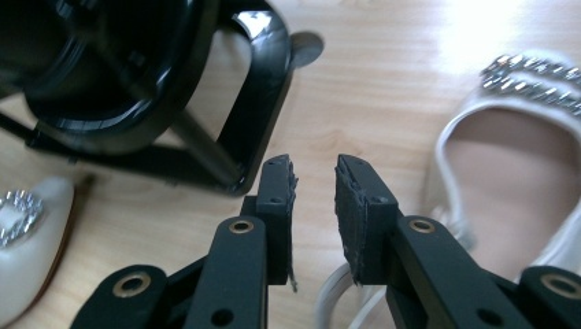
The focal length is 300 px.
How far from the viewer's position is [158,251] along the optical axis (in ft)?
0.729

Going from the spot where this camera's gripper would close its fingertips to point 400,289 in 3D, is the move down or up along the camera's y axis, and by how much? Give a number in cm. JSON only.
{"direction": "down", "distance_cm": 2.3}

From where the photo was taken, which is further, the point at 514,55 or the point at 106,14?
the point at 514,55

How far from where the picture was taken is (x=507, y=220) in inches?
6.66

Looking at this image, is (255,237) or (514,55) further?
(514,55)

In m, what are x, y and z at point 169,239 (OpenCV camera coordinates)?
(-0.091, 0.057, 0.224)

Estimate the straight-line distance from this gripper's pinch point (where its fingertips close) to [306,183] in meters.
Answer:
0.103

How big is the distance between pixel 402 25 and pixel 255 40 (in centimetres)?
13.6

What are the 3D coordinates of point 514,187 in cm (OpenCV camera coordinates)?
(13.4, 1.4, 17.7)

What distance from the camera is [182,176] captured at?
9.24 inches

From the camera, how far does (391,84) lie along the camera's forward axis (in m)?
0.236

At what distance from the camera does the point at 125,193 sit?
258 millimetres

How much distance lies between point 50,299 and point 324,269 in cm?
21.5

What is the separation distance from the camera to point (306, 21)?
300mm

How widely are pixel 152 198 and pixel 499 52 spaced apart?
295mm

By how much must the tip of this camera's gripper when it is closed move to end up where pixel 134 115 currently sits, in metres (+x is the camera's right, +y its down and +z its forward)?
(-0.082, -0.029, 0.027)

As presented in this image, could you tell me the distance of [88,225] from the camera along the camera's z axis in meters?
0.252

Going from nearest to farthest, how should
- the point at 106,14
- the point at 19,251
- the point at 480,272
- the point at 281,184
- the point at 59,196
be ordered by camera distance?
the point at 480,272 → the point at 281,184 → the point at 106,14 → the point at 19,251 → the point at 59,196

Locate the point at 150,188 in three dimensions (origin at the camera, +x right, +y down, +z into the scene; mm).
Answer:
(-119, 21, 253)

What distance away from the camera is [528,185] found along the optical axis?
0.575 feet

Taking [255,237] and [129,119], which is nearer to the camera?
[255,237]

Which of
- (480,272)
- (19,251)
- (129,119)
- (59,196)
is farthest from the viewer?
(59,196)

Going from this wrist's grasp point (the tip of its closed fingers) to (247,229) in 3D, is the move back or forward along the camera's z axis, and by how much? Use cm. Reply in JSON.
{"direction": "back", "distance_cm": 4.1}

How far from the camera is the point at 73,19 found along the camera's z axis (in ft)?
0.344

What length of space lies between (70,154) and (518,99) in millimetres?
376

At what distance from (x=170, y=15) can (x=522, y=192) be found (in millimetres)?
214

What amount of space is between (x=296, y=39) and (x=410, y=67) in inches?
4.49
